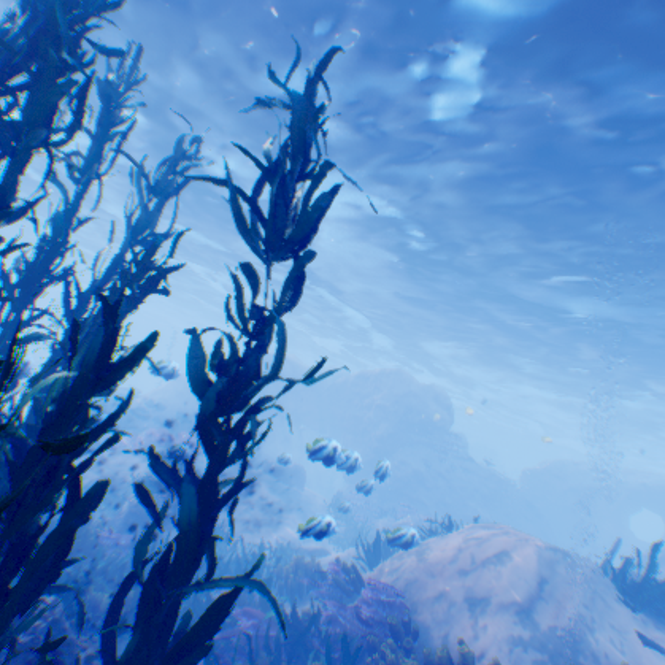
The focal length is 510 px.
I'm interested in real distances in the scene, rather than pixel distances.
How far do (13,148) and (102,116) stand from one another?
8.85ft

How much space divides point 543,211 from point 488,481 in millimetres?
19272

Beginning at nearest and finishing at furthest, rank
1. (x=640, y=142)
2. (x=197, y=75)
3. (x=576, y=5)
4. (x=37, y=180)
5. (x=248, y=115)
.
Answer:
(x=576, y=5), (x=640, y=142), (x=197, y=75), (x=248, y=115), (x=37, y=180)

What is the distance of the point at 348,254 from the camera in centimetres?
2375

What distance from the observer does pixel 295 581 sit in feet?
41.4

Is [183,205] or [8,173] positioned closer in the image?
[8,173]

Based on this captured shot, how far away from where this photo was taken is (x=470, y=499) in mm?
28451

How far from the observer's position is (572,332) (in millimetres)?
23975

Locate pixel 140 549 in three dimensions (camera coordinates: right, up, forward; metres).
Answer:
(-1.38, -1.57, 3.95)

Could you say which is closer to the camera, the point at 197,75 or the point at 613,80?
the point at 613,80

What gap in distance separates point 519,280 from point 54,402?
19.5m

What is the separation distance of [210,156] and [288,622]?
1548 centimetres

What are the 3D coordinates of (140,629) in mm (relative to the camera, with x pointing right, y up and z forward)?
(-1216, -1898, 3526)

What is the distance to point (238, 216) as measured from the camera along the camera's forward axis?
4.42m

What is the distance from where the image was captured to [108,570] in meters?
11.5

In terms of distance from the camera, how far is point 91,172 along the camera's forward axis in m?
6.46

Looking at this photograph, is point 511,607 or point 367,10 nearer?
point 511,607

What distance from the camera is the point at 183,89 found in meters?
15.3

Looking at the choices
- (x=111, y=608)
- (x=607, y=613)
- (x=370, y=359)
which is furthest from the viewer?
(x=370, y=359)

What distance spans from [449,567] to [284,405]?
23173 mm

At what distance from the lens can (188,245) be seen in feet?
100

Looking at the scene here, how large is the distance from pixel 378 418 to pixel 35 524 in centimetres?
2777

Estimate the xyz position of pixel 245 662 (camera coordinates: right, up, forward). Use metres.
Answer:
(-1.36, -5.32, 8.75)
